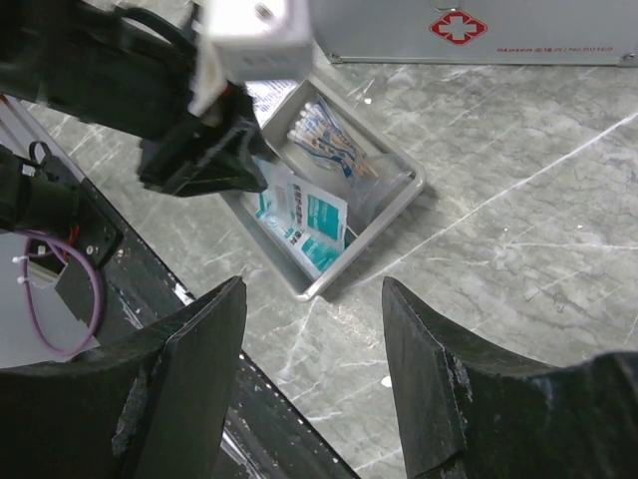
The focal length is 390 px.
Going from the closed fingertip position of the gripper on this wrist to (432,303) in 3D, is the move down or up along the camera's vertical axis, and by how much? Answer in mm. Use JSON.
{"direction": "down", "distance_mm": 33}

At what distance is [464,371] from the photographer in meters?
0.063

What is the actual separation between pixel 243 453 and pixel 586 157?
366 mm

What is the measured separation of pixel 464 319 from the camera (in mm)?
295

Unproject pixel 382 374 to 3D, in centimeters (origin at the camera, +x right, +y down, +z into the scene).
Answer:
(4.4, 10.9, 31.1)

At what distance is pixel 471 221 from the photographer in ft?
1.000

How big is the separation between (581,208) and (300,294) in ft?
0.709

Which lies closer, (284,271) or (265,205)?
(284,271)

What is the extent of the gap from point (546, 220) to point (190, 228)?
33.4 centimetres

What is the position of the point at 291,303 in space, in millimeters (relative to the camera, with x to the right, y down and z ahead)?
(-32, 60, 354)

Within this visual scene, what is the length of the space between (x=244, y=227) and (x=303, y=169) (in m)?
0.079

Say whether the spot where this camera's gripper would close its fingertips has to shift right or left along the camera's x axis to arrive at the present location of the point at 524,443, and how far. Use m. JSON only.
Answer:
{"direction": "right", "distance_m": 0.030}

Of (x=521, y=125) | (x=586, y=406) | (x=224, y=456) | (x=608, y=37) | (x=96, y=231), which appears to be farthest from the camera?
(x=96, y=231)

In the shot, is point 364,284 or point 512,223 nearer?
point 512,223

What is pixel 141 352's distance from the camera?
0.076 meters

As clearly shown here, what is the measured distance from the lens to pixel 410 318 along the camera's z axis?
10.0cm

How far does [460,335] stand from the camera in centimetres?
8.9

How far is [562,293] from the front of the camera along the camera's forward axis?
27.2 centimetres

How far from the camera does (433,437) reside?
0.075m

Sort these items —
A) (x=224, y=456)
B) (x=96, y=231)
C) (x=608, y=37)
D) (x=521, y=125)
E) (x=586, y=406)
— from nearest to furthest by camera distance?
(x=586, y=406), (x=608, y=37), (x=521, y=125), (x=224, y=456), (x=96, y=231)

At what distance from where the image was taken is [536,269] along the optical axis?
28.1cm

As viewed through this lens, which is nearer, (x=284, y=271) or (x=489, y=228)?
(x=489, y=228)

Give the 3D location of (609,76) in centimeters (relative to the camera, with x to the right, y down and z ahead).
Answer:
(20.7, -11.8, 28.4)

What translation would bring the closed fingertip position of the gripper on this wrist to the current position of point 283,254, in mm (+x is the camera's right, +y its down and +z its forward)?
(-34, -2, 212)

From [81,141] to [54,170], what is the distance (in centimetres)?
5.2

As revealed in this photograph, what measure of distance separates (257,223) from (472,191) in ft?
0.641

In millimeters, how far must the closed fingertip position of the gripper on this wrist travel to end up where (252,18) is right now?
113
